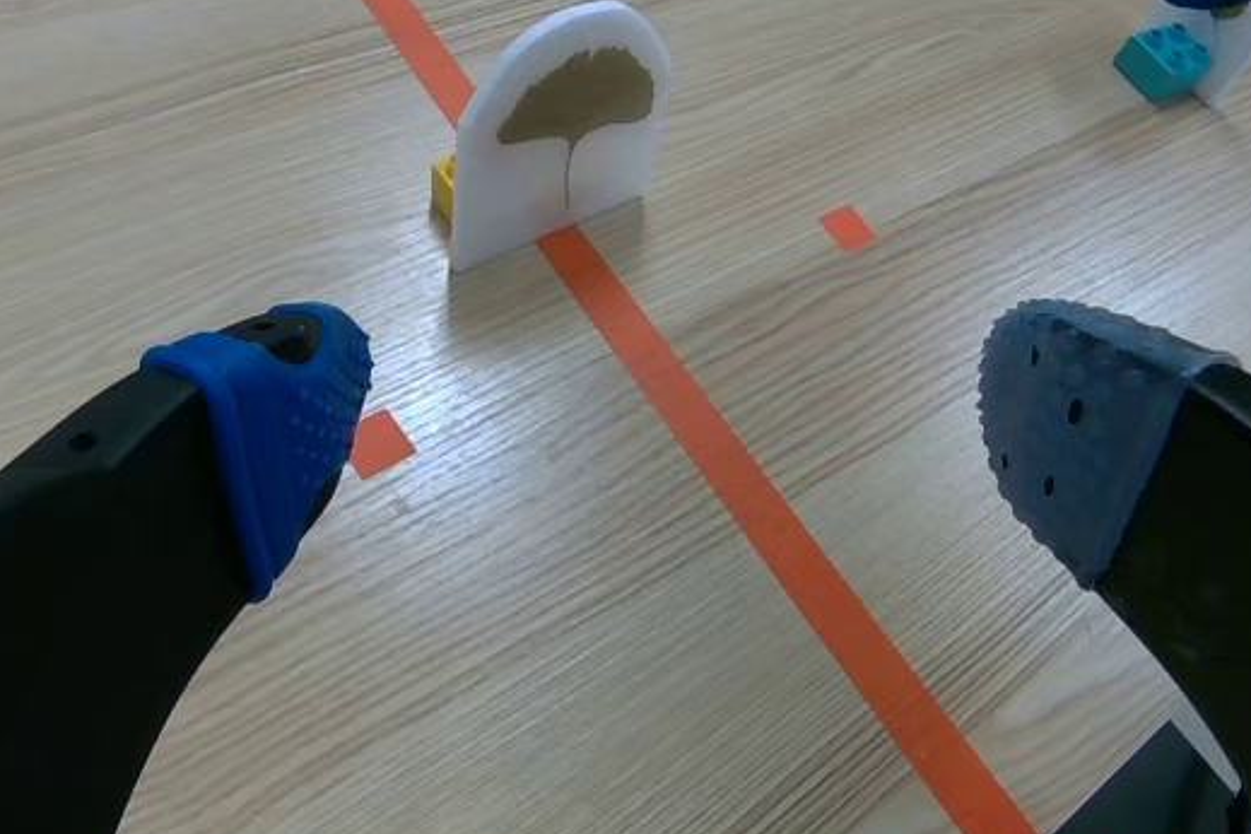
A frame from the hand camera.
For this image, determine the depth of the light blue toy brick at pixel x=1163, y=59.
483 millimetres.
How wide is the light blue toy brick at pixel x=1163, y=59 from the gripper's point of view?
41 millimetres.
